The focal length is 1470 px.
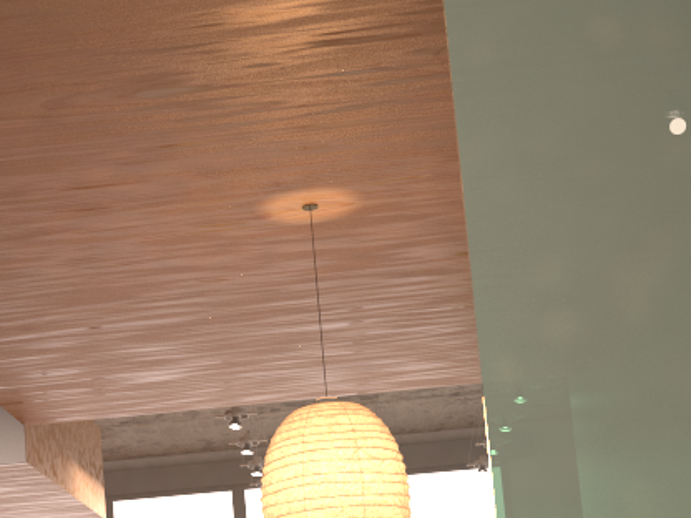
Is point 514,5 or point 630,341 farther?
point 514,5

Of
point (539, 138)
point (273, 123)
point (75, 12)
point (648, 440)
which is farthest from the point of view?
point (273, 123)

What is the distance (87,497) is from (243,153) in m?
4.77

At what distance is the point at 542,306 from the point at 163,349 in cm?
437

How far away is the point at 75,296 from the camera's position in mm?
4878

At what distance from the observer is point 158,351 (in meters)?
5.67

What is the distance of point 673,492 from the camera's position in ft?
4.36

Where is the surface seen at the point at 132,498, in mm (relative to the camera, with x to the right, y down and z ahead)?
(-1626, 1809, 11032)

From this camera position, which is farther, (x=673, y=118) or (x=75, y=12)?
(x=75, y=12)

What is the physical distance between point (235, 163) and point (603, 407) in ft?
8.65

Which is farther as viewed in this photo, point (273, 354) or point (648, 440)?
point (273, 354)

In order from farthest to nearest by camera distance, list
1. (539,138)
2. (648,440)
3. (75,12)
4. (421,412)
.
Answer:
(421,412), (75,12), (539,138), (648,440)

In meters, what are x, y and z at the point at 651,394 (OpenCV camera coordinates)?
(0.28, 0.12, 1.36)

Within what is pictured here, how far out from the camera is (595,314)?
1.38 metres

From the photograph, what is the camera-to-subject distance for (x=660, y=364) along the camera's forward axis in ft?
4.47

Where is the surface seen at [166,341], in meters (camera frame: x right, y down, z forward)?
(-0.67, 0.30, 5.54)

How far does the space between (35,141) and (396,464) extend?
49.7 inches

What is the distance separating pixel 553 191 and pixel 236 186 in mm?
2705

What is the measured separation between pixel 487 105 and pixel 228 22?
1799 mm

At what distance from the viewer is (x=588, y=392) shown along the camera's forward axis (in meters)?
1.36

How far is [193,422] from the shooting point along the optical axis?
1002cm

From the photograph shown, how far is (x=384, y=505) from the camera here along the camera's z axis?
12.7ft

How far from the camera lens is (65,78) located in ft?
10.9
